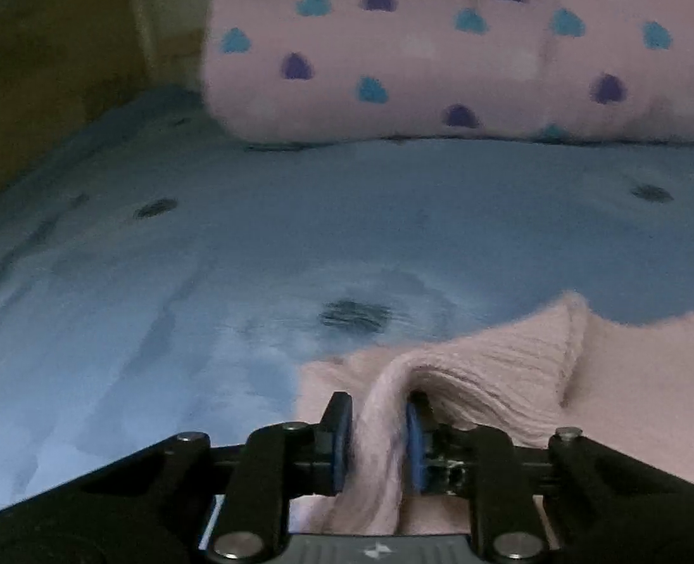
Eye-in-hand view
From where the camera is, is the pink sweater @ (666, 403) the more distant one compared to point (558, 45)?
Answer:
No
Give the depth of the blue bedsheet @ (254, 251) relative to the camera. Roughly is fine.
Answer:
43 cm
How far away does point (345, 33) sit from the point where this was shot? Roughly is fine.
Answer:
56 cm
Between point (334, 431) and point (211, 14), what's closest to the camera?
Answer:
Point (334, 431)
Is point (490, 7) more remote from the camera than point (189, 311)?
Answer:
Yes
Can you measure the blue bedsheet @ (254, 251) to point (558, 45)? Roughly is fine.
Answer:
44 cm
